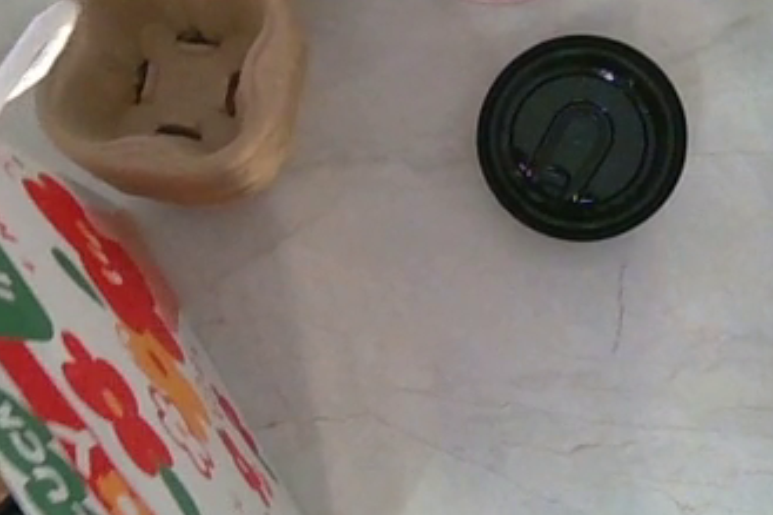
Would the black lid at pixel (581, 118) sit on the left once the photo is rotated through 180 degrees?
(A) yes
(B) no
(A) yes

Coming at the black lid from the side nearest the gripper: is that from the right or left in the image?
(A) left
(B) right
(A) left

